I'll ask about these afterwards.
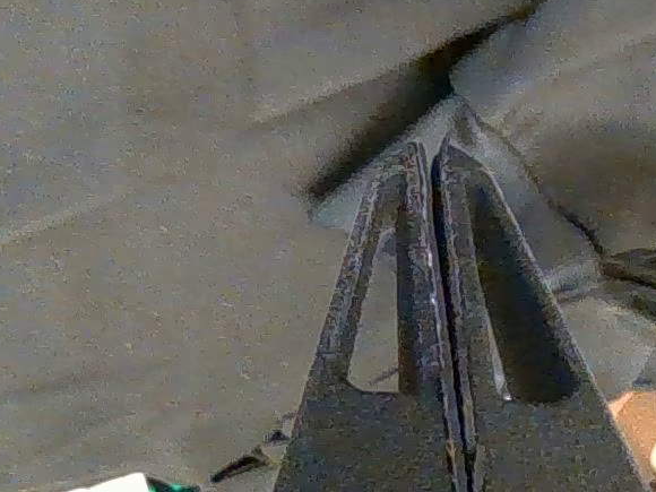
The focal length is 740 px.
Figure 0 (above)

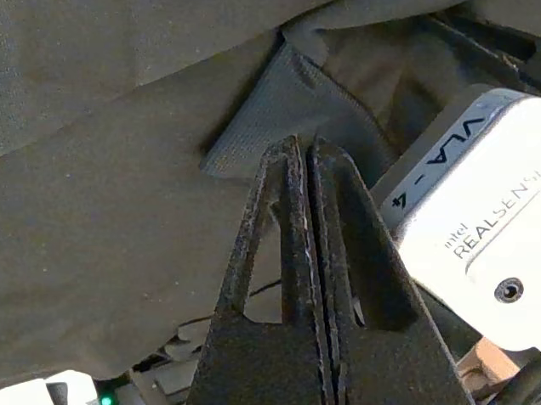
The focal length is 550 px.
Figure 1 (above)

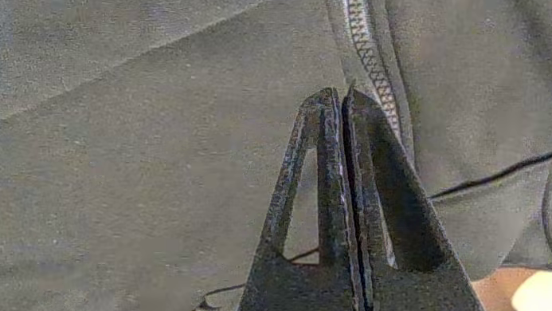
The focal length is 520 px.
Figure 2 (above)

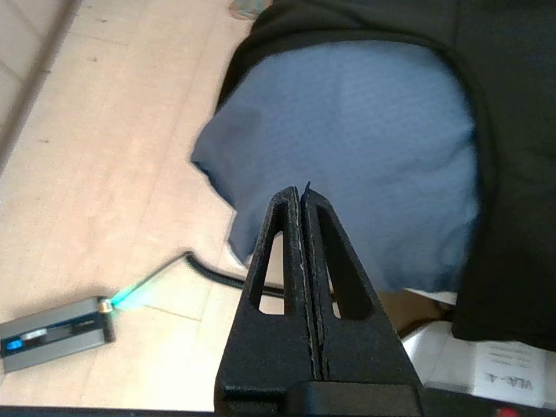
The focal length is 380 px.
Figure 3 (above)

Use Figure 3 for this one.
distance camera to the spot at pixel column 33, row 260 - 88.4 cm
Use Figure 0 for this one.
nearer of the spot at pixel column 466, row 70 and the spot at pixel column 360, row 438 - the spot at pixel column 360, row 438
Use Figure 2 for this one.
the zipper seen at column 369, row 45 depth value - 18.0 cm
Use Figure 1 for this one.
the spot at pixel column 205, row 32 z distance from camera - 16.9 cm
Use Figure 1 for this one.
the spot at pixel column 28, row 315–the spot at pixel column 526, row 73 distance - 19.8 cm
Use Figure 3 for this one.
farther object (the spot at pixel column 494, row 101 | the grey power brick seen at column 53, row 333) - the grey power brick seen at column 53, row 333
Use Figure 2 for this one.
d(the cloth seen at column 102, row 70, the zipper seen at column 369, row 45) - 8.9 cm
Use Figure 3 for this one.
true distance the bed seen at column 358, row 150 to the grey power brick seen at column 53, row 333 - 79.7 cm
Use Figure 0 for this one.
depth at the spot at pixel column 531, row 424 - 7.9 cm
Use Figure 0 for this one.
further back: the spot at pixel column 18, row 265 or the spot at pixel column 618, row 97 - the spot at pixel column 618, row 97
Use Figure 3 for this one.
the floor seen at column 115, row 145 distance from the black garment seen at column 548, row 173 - 93.3 cm
